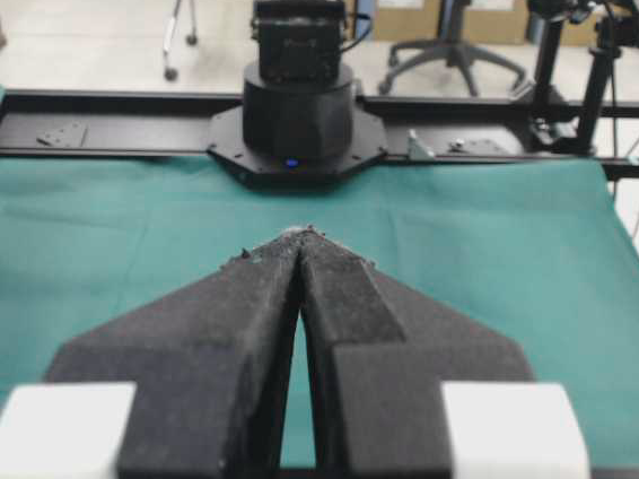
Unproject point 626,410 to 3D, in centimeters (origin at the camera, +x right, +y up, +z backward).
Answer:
(20.5, -11.4, -48.8)

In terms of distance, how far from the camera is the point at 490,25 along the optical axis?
2.99 metres

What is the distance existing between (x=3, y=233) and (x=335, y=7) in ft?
1.16

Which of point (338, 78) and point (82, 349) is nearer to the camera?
point (82, 349)

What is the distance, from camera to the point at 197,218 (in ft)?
2.07

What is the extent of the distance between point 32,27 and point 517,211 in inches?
115.33

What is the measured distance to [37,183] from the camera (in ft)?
2.17

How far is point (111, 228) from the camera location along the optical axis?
24.06 inches

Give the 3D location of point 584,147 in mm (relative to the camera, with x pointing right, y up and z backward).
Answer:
(304, 106, -832)

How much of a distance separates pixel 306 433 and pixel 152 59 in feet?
8.59

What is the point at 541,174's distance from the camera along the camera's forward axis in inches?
28.21

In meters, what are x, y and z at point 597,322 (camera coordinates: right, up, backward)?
(0.212, -0.063, -0.556)

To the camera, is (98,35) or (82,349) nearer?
(82,349)

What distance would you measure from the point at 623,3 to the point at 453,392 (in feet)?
2.82

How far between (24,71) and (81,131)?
216.4 centimetres

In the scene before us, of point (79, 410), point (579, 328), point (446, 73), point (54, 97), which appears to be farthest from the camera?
point (446, 73)

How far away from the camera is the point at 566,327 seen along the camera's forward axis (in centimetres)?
54.8

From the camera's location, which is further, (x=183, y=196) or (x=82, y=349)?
(x=183, y=196)

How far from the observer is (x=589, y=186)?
0.71 meters

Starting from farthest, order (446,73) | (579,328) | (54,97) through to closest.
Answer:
(446,73) → (54,97) → (579,328)

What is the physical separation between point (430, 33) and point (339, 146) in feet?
7.81

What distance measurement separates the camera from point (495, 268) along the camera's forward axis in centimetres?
59.7

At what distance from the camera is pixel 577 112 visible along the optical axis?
2.855 feet
